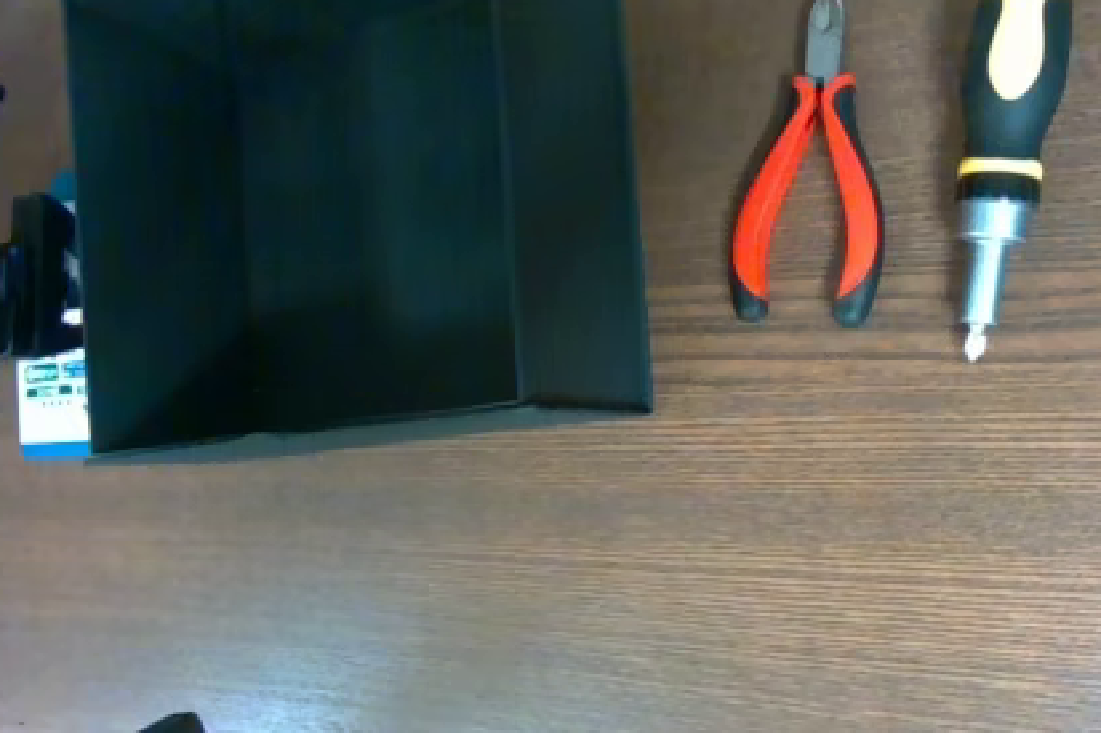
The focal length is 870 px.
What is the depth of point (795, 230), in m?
0.30
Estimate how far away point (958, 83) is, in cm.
28.1
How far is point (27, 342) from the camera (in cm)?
34.5
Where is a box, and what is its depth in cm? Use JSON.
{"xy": [361, 254], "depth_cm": 37.4}
